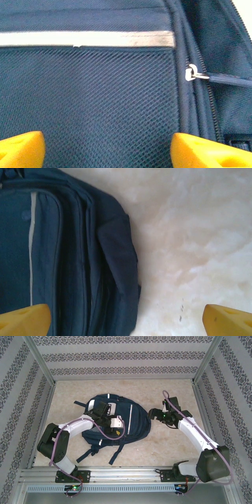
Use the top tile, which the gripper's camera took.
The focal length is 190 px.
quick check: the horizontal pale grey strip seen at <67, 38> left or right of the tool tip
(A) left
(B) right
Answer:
A
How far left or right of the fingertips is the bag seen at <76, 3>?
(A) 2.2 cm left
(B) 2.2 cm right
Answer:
A
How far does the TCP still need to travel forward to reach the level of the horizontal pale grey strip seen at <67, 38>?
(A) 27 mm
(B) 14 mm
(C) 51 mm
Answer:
C
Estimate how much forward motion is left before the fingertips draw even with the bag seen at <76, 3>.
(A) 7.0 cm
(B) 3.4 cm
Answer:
A
